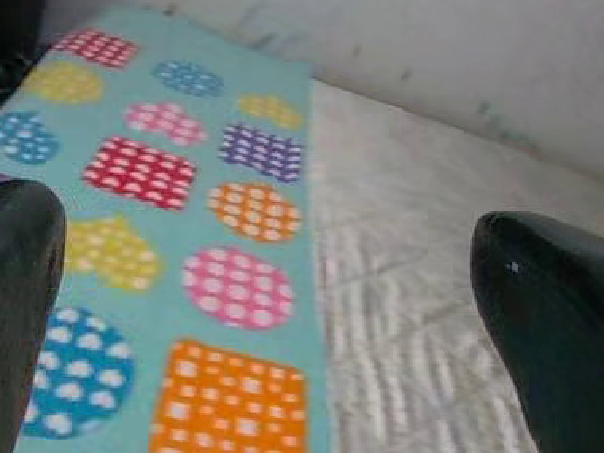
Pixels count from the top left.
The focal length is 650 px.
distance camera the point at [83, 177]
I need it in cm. 77.6 centimetres
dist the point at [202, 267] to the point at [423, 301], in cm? 29.4 centimetres
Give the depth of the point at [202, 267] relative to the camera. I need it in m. 0.726 metres
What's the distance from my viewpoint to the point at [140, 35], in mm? 1195 millimetres
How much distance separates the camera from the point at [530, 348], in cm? 9.1 centimetres
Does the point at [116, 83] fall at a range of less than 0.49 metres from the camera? no
